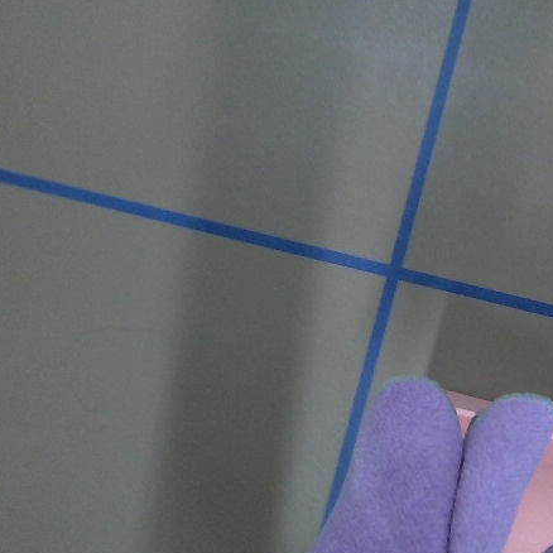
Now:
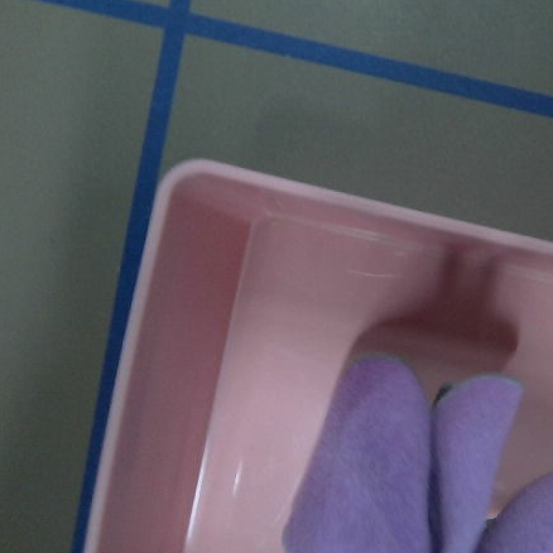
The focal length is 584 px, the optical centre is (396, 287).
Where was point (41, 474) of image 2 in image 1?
[221, 480]
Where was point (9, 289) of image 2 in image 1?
[210, 352]
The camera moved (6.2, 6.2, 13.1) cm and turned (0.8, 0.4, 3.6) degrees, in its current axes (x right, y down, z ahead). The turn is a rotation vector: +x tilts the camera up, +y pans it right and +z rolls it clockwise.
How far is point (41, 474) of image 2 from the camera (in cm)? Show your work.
Match in image 1: (221, 480)
Lens distortion: small
Corrected for the turn = (221, 480) rotated by (-0.8, -0.4, -3.6) degrees = (229, 500)
Shift in x = 229 − 41 = 188 px
Pixels from centre = 229 − 396 = -167 px
Depth = (focal length × move right − pixels from centre × move ahead) ÷ shift = (584 × 6.2 − (-167) × 13.1) ÷ 188 = (3620.8 − (-2187.7)) ÷ 188 = 5808.5 ÷ 188 = 30.9 cm
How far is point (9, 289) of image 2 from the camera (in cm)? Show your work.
Match in image 1: (210, 352)
Lens distortion: small
Corrected for the turn = (210, 352) rotated by (-0.8, -0.4, -3.6) degrees = (210, 372)
Shift in x = 210 − 9 = 201 px
Pixels from centre = 210 − 396 = -186 px
Depth = (focal length × move right − pixels from centre × move ahead) ÷ shift = (584 × 6.2 − (-186) × 13.1) ÷ 201 = (3620.8 − (-2436.6)) ÷ 201 = 6057.4 ÷ 201 = 30.1 cm
